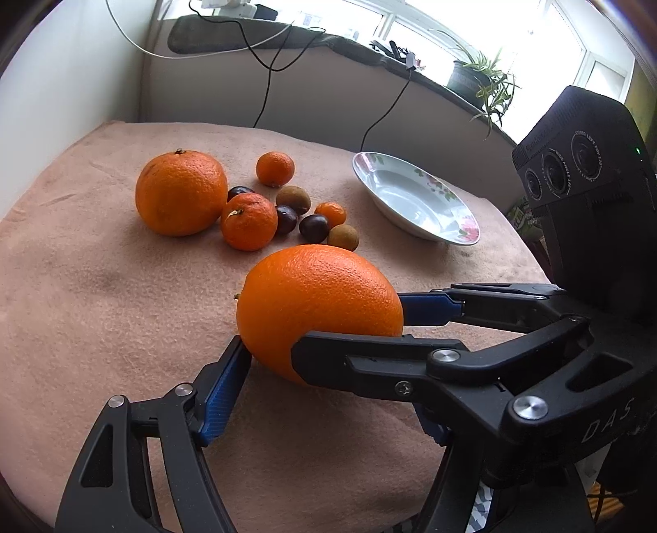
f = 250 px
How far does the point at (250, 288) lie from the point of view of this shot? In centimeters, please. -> The camera is 9.4 centimeters from the point at (250, 288).
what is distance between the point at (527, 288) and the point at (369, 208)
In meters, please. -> I'd say 0.190 meters.
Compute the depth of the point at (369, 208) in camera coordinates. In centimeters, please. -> It's roughly 26.9 centimeters from the lens.
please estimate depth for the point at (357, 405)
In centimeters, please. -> That's 12.3 centimeters.
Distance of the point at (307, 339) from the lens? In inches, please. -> It's roughly 2.9 inches from the lens.
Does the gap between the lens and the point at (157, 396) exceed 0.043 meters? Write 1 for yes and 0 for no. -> 1
